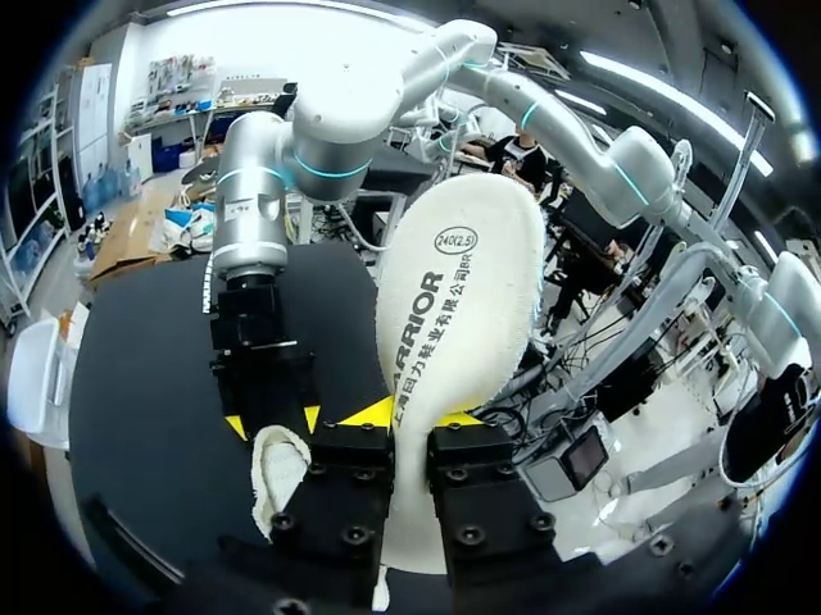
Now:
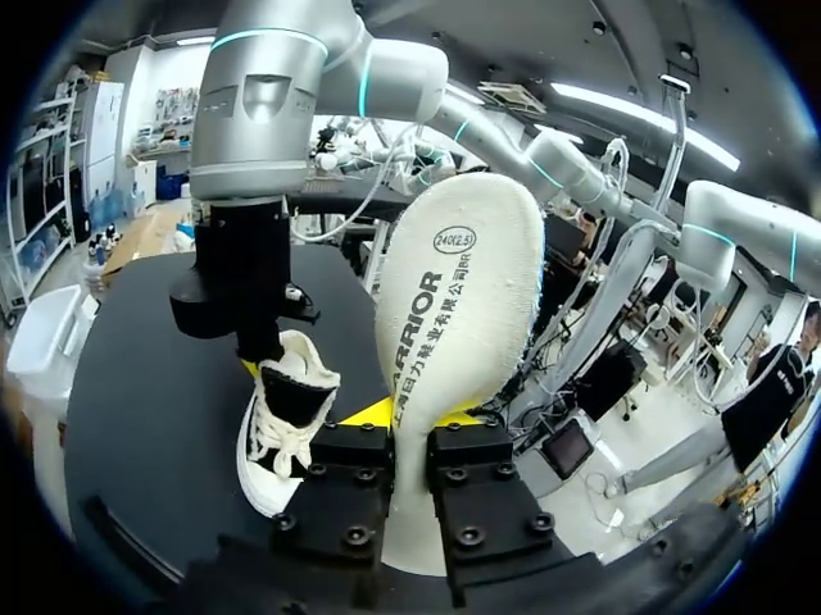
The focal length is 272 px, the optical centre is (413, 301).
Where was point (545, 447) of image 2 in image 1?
[565, 457]
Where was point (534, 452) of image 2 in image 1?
[553, 461]
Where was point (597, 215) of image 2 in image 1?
[653, 223]
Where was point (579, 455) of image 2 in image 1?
[595, 464]
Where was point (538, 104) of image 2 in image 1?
[561, 70]
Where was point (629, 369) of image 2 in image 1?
[652, 377]
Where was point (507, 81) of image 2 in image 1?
[529, 44]
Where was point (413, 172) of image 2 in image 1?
[432, 136]
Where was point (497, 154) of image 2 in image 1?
[571, 150]
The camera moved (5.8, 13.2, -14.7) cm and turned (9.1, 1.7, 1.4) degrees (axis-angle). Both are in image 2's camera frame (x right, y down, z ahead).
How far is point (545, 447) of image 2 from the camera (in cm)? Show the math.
Same point in image 1: (565, 457)
Lens distortion: too large to triangulate
Estimated depth ≈ 85.4 cm
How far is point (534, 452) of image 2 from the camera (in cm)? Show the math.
Same point in image 1: (553, 461)
Lens distortion: too large to triangulate
Estimated depth ≈ 87.4 cm
